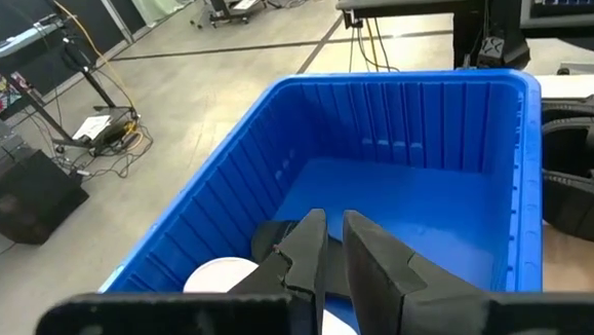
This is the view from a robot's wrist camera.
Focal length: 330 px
how far away is point (4, 314) from the camera in this shot
[cm] Number only.
194.2
Between point (524, 43) and point (270, 126), how far is it? [cm] Number only.
46.2
How far back from the lens is point (238, 105)? [cm] Number only.
289.2
In this picture, how far from the camera is point (270, 126)? [cm] Number only.
62.9
Hey, which is nearer the camera, point (45, 199) or point (531, 128)?
point (531, 128)
